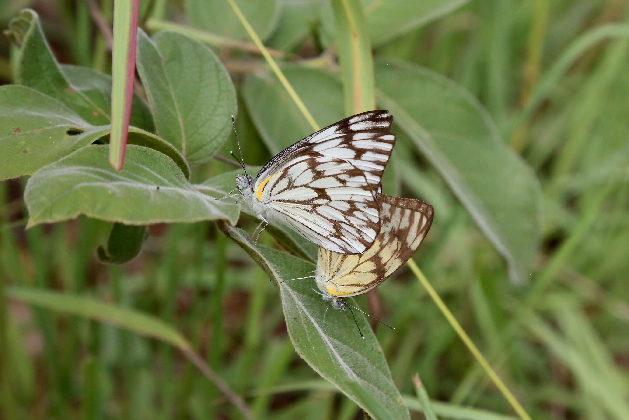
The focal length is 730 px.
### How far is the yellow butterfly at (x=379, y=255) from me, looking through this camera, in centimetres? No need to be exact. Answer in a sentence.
The camera is 11cm from the yellow butterfly at (x=379, y=255).

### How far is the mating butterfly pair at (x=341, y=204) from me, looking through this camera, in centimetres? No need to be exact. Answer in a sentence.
The camera is 12cm from the mating butterfly pair at (x=341, y=204).

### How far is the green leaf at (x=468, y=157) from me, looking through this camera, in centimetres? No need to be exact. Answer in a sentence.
The camera is 14cm from the green leaf at (x=468, y=157).

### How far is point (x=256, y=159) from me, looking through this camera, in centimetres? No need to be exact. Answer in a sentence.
The camera is 15cm from point (x=256, y=159).

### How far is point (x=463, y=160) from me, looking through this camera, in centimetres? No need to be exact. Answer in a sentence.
The camera is 14cm from point (x=463, y=160).

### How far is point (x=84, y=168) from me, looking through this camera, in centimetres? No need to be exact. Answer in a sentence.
The camera is 8cm from point (x=84, y=168).

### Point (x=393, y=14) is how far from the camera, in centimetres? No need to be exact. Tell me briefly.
Estimated at 14cm.

